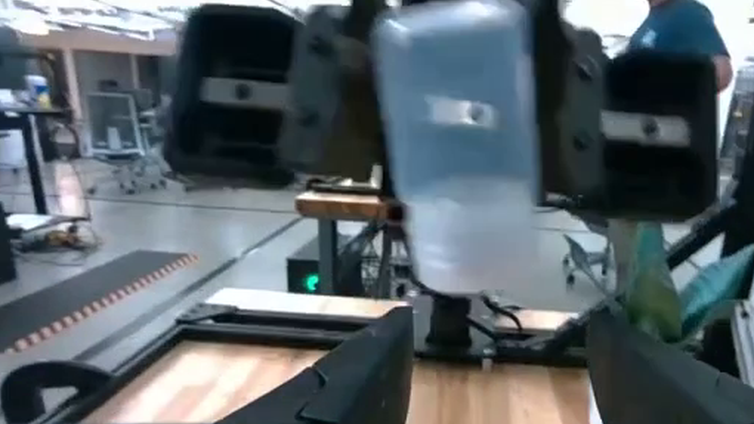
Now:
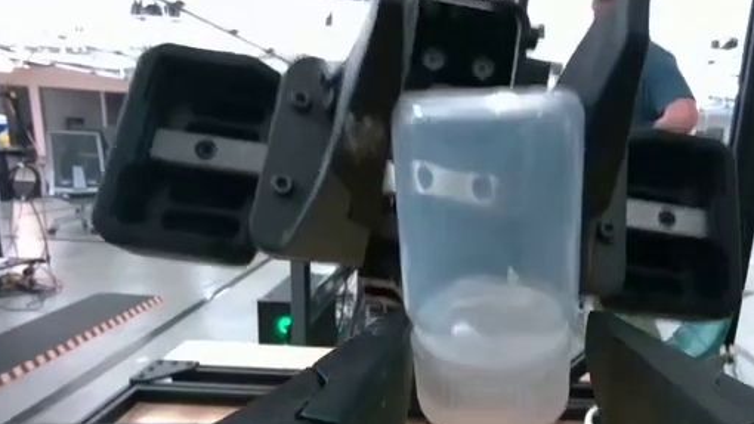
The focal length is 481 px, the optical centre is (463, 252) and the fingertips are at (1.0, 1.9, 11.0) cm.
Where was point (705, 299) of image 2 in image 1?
[685, 200]
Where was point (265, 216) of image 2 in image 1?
[293, 142]
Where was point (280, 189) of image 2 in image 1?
[303, 118]
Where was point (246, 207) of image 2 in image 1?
[278, 139]
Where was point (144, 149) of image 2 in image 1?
[195, 94]
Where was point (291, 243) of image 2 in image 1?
[316, 162]
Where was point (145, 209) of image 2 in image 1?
[201, 144]
